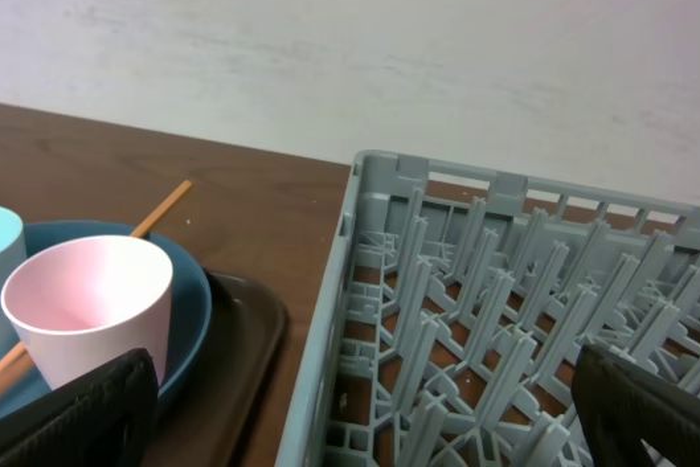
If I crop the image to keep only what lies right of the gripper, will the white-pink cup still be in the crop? no
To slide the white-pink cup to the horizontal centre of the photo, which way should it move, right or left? right
